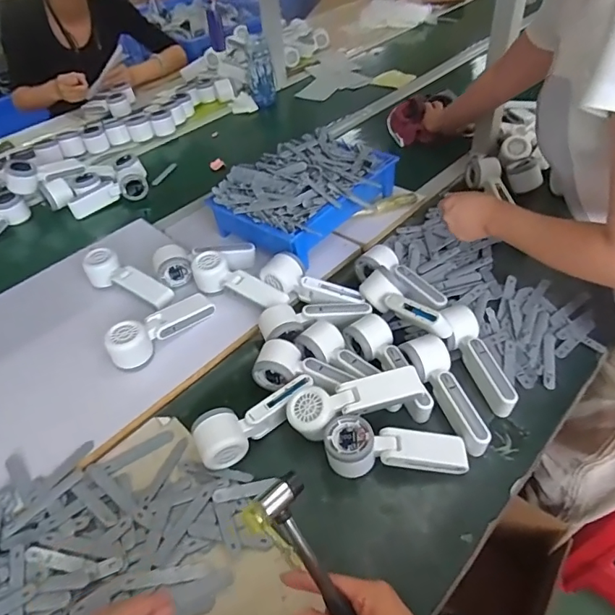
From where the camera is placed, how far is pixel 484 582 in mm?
979

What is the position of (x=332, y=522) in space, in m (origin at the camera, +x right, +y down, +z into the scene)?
(0.028, 0.238, 0.528)

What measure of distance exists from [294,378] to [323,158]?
0.427 meters

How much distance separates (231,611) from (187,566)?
6.5cm

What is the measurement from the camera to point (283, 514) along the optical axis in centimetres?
41.1

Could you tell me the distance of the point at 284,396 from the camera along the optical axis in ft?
2.000

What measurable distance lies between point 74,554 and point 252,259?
1.552 feet

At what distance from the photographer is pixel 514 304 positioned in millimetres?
724

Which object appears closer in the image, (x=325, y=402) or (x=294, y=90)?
(x=325, y=402)

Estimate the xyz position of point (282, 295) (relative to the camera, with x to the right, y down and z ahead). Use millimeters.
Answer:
(-38, -18, 722)

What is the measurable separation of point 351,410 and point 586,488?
0.592 meters

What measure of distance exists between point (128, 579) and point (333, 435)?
264mm

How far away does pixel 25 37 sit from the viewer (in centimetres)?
126.9

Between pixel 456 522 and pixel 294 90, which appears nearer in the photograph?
pixel 456 522

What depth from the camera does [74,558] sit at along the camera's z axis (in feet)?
1.670

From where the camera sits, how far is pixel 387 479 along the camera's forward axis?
569mm

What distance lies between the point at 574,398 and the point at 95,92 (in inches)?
55.33

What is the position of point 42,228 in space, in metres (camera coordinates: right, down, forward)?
(-0.562, -0.168, 1.007)

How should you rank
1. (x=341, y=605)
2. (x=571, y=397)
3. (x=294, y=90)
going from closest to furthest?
(x=341, y=605) < (x=571, y=397) < (x=294, y=90)

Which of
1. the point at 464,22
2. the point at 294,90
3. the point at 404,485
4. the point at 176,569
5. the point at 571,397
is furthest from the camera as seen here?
the point at 464,22

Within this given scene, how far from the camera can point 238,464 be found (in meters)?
0.588

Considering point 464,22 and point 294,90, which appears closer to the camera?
point 294,90

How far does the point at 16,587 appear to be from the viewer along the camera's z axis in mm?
481
